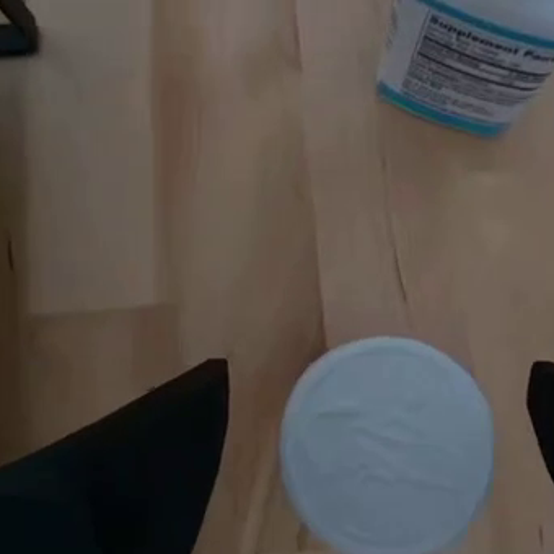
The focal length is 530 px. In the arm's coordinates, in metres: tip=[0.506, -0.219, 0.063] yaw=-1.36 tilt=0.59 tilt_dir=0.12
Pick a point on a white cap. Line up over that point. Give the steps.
White cap: at (385, 432)
Spot straight below the gripper: (389, 390)
Gap right in the picture ≈ -0.005 m
Gap up in the picture ≈ -0.008 m
Picture right, in the arm's axes = (cos(yaw), sin(yaw)) = (cos(-1.36), sin(-1.36)) = (0.209, -0.978)
Picture up, in the arm's axes = (-sin(yaw), cos(yaw)) = (0.978, 0.209)
Move = gap right × picture right + gap up × picture up = -0.005 × (0.209, -0.978) + (-0.008) × (0.978, 0.209) = (-0.009, 0.003) m
Goal = tip + move = (0.506, -0.219) + (-0.009, 0.003) = (0.497, -0.216) m
Length of the move = √((-0.009)² + 0.003²) = 0.009 m
Already lined up (within 0.02 m)? 0.009 < 0.02, so yes
